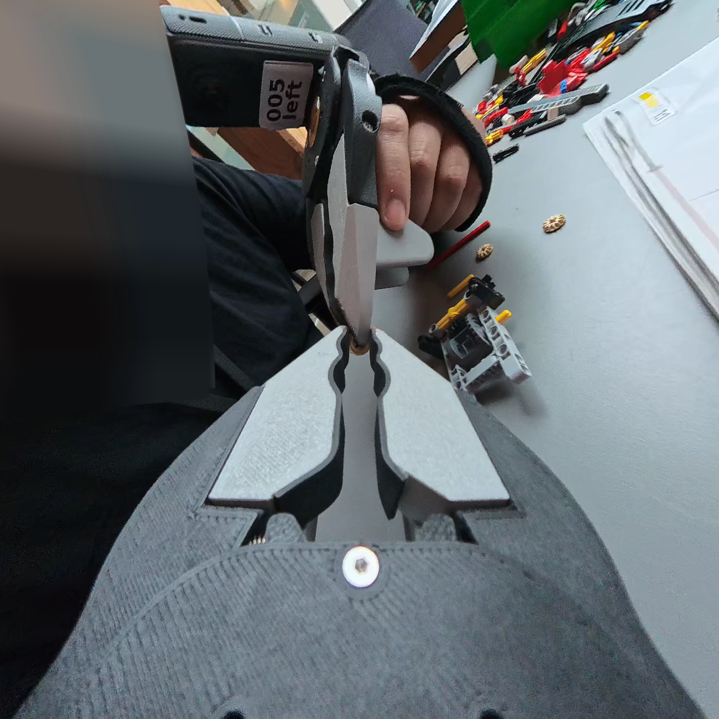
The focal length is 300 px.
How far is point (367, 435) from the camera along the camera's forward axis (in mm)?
224

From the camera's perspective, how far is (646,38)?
0.236 m

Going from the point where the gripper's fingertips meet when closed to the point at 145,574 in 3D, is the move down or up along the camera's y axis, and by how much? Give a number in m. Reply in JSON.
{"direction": "down", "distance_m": 0.051}

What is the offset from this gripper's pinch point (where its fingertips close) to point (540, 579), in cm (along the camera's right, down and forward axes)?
(3.0, 5.0, -10.4)

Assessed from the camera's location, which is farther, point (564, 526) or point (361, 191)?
point (361, 191)

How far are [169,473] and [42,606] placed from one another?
0.231 m

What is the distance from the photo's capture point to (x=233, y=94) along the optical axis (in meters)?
0.167

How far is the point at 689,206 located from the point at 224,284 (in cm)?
34.0

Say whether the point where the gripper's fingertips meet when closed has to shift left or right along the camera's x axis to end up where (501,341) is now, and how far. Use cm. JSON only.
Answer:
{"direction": "right", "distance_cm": 7.6}

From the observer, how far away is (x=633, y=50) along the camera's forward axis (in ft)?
0.786

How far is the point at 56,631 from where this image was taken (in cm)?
19.4

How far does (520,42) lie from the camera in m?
0.396

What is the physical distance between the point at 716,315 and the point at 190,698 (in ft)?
0.601

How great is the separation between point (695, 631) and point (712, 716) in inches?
0.66

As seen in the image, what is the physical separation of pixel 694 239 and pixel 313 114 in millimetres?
205

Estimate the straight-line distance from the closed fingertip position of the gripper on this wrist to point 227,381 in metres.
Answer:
0.188

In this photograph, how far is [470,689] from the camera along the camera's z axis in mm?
38

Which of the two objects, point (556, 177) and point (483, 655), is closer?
point (483, 655)

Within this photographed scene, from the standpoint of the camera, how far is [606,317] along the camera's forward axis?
145mm

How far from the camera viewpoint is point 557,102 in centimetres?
26.4

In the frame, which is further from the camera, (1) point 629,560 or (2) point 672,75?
(2) point 672,75

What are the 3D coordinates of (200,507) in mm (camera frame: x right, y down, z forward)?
(-33, 31, 62)

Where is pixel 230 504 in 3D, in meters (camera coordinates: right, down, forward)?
(-0.027, 0.030, 0.063)

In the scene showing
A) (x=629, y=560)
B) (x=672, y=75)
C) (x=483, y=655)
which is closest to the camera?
(x=483, y=655)

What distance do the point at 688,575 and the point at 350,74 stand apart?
0.748 ft

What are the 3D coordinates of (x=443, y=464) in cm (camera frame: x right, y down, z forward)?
(2.0, 2.5, 7.2)

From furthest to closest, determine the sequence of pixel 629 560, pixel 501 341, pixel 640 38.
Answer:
pixel 640 38 → pixel 501 341 → pixel 629 560
